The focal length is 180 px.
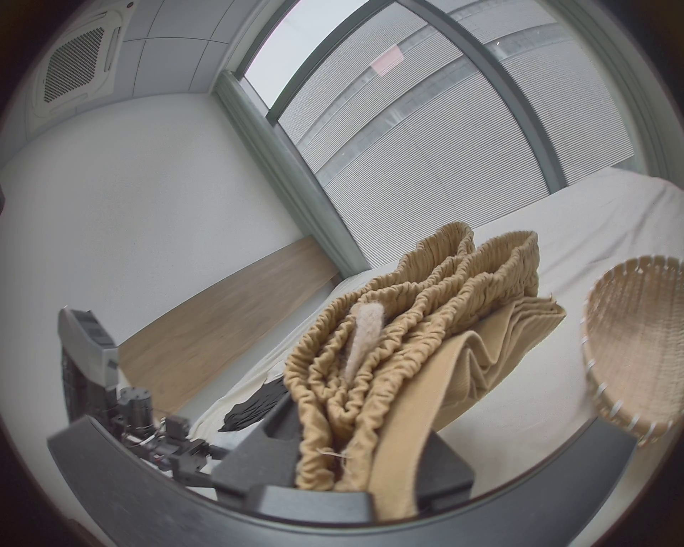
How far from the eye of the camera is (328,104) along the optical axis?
1063 millimetres

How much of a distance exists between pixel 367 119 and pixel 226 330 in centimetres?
152.9

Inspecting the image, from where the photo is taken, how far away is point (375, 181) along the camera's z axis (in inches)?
46.42

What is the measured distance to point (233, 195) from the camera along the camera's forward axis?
119.0 centimetres

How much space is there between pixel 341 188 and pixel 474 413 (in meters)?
1.448

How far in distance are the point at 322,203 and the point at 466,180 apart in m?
0.976

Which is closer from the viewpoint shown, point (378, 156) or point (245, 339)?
point (245, 339)

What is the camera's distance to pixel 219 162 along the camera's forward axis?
1.157 meters

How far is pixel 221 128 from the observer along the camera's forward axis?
1211mm

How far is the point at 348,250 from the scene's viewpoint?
1.396m

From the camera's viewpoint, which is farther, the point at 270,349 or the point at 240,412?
the point at 270,349

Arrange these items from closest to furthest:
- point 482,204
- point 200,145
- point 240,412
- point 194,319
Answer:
point 240,412
point 194,319
point 482,204
point 200,145

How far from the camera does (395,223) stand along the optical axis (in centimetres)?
122.5

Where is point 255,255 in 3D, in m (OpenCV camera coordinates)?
(-0.581, -0.126, 1.187)

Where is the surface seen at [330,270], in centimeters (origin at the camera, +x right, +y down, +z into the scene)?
(-9.1, -3.2, 148.3)

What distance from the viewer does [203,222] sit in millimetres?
992

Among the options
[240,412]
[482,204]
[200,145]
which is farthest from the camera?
[200,145]

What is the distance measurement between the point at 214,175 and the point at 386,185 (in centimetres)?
126.1

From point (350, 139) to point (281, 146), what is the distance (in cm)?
53.7

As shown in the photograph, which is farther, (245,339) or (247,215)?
(247,215)

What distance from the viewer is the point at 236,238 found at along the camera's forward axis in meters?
1.123

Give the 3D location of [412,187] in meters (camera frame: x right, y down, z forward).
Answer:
(0.450, -0.550, 1.067)

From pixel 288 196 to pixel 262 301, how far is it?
0.868 m
